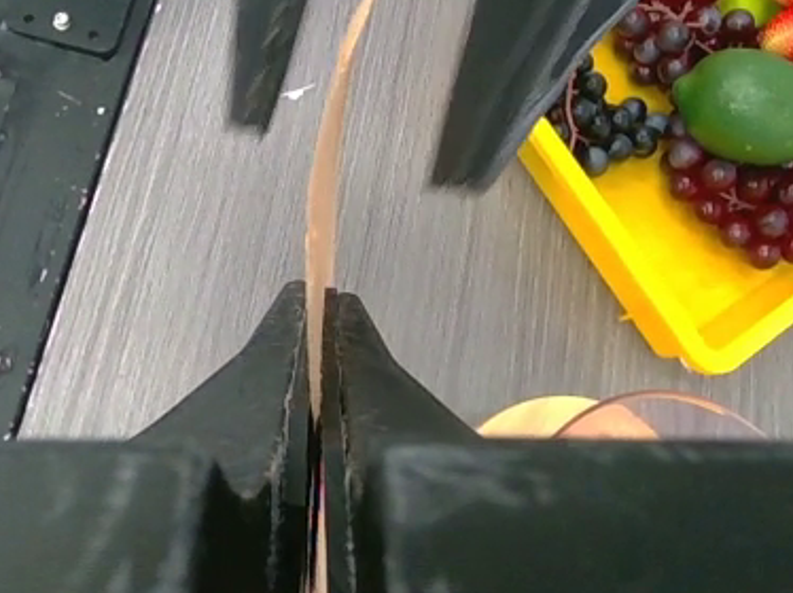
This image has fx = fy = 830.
forward gripper travel left to the yellow fruit tray at (728, 314) = 0.194 metres
lateral correction for the yellow fruit tray at (728, 314) = right
